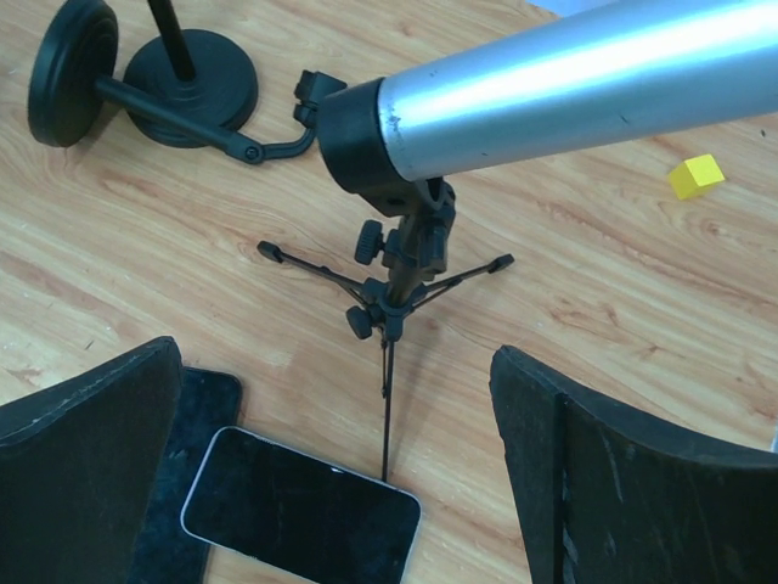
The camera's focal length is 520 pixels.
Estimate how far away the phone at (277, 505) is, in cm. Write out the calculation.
Real size ≈ 14.6 cm
Edges: (197, 475), (409, 555)
Size in the image = √((409 - 197)² + (555 - 475)²) = 227 px
Distance = focal length · real size / size in the image = 520 · 14.6 / 227 = 33.4 cm
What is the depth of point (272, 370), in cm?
37.7
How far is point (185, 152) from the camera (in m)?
0.429
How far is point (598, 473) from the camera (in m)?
0.082
